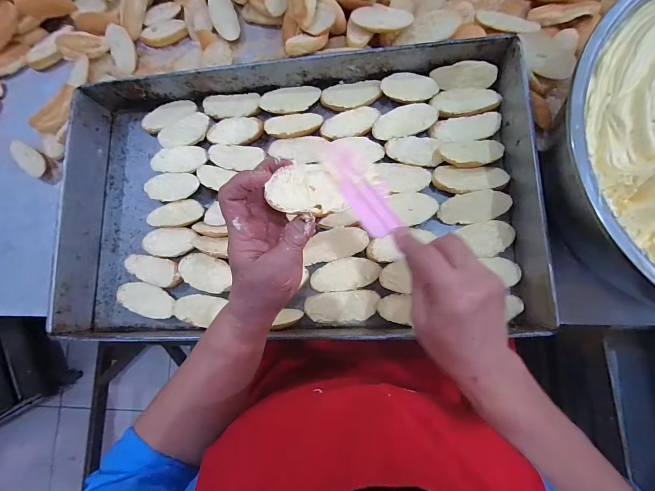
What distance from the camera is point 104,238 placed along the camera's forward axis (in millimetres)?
469

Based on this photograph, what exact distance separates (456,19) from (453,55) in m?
0.041

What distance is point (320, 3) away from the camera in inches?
16.14

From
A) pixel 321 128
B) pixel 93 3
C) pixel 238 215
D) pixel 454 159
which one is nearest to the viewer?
pixel 238 215

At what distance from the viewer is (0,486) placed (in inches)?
46.89

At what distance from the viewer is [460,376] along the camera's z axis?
231 mm

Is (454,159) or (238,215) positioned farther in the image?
(454,159)

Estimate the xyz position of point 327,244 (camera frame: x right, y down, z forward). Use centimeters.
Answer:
(0.0, -0.1, 41.2)

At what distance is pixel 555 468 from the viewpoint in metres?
0.224

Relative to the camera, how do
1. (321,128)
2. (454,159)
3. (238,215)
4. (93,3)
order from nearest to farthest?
(238,215), (454,159), (321,128), (93,3)

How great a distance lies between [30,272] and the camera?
493 millimetres

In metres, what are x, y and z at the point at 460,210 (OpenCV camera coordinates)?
(0.175, -0.046, 0.398)

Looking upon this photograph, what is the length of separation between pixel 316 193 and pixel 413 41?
0.997 feet

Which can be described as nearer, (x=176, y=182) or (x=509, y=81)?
(x=509, y=81)

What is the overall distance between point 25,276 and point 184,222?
0.295 meters

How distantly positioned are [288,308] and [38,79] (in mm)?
606

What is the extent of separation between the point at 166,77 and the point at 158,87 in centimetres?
3.1

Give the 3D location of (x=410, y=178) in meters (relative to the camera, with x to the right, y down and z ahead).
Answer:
(0.112, -0.092, 0.412)

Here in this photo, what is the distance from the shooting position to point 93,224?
46.0 cm

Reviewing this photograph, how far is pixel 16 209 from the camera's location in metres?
0.517

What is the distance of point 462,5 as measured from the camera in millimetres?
403

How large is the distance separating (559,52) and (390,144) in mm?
244
